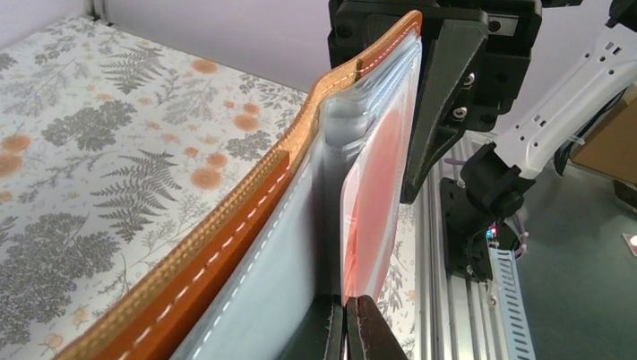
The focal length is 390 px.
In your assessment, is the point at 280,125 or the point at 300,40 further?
the point at 300,40

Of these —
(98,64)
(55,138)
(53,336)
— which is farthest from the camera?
(98,64)

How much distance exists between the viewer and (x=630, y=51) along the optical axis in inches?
15.42

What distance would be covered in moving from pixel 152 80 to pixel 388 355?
2.332 feet

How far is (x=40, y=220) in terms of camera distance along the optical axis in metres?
0.450

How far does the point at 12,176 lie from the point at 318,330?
1.804 ft

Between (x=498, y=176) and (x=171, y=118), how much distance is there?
1.621ft

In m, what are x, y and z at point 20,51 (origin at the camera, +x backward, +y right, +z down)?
(-0.640, -0.477, -0.206)

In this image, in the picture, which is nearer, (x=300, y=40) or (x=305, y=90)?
(x=300, y=40)

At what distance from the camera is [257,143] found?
2.076ft

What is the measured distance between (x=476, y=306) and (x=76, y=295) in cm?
47.6

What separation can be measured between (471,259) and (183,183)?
1.393 ft

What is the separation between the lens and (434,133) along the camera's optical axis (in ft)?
0.515

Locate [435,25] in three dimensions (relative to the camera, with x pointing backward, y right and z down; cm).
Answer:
(-16.8, 5.2, -6.8)

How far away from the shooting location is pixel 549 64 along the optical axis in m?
0.724

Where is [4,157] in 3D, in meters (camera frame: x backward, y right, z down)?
(-0.497, -0.389, -0.028)

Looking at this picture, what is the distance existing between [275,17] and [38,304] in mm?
603

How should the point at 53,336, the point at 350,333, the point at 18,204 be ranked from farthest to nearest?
the point at 18,204 → the point at 53,336 → the point at 350,333

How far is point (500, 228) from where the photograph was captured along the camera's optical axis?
63.6 centimetres

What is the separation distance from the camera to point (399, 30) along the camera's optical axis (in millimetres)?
123

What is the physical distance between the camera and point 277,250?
6.6 cm

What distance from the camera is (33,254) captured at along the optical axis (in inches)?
16.64

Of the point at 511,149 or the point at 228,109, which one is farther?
the point at 228,109
